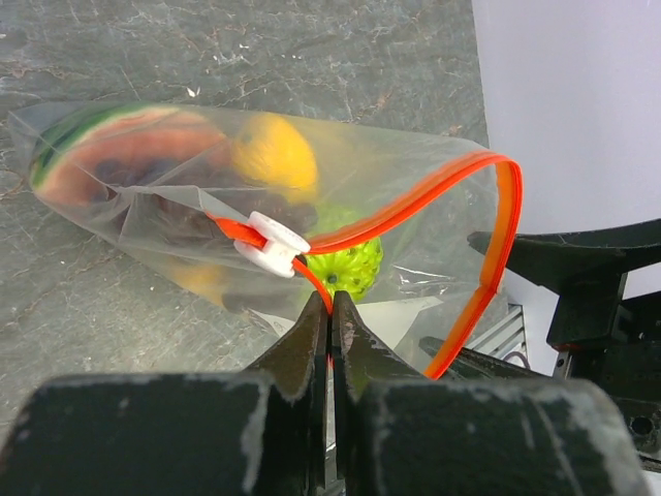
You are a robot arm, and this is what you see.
Tell me the distance from the camera to pixel (136, 107). [centimetres] Round it.
29
At what distance from the camera does pixel (574, 332) appear in centimetres? Round it.
24
Of pixel (99, 48) and pixel (527, 150), which is a longer way from the camera?
pixel (527, 150)
